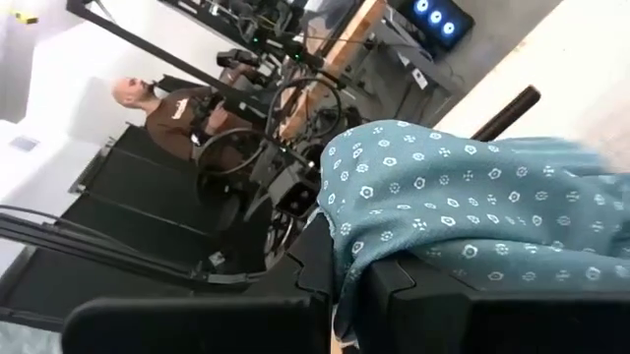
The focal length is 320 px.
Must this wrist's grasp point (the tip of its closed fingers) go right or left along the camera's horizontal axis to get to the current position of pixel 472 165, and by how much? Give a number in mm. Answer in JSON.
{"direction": "right", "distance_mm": 38}

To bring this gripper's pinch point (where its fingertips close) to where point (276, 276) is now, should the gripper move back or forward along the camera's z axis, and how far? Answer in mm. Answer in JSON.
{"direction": "back", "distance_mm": 44}

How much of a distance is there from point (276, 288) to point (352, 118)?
66.2 centimetres

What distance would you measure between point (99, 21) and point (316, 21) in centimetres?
96.8

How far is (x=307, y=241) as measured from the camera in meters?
0.082

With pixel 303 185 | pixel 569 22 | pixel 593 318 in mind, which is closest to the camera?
pixel 593 318

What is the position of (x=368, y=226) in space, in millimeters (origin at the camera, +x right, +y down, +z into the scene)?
(14, 13, 83)

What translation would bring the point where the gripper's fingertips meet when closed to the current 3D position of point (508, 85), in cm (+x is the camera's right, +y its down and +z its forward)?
(15.9, -9.9, 16.5)

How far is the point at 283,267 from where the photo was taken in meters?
0.068

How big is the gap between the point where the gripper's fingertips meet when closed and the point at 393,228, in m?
0.030

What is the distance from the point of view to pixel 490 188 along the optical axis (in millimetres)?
99

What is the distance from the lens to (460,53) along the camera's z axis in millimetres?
1819

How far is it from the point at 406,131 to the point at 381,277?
0.061m

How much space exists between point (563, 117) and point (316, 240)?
0.311 meters

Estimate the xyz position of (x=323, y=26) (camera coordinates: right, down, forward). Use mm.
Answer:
(52, -743, 1557)

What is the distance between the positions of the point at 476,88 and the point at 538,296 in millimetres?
291

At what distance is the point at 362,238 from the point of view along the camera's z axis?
0.269 feet

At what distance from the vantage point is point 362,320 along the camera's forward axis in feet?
0.260

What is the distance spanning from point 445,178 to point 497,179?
0.018 meters

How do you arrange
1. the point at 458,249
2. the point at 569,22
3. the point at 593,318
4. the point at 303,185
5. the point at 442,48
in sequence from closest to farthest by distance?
the point at 593,318 → the point at 458,249 → the point at 569,22 → the point at 303,185 → the point at 442,48

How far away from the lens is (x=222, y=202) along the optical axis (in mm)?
2651

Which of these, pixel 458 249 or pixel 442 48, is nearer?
pixel 458 249

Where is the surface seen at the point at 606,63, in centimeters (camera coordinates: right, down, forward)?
(24.2, -9.4, 26.1)

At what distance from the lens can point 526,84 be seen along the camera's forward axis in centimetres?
27.2

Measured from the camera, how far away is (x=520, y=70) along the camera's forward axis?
267mm

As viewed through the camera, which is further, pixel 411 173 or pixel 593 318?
pixel 411 173

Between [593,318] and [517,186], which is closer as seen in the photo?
[593,318]
